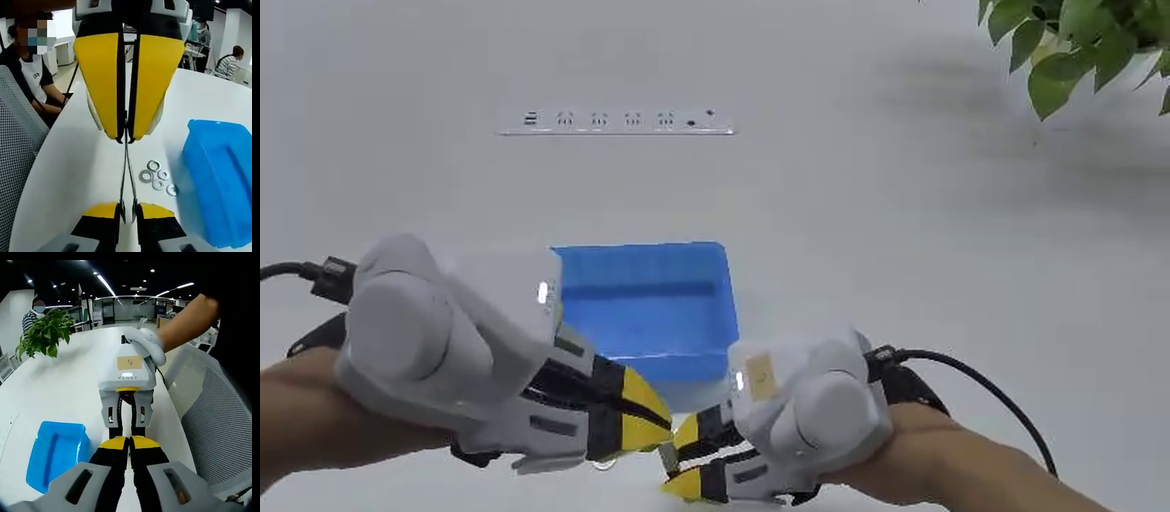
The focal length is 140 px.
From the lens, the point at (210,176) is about 0.121 m away.
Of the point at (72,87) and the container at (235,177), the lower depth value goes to the container at (235,177).
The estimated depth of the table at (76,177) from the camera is 0.162 m.
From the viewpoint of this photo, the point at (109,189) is 0.152 m away.
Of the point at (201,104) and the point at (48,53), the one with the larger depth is the point at (48,53).
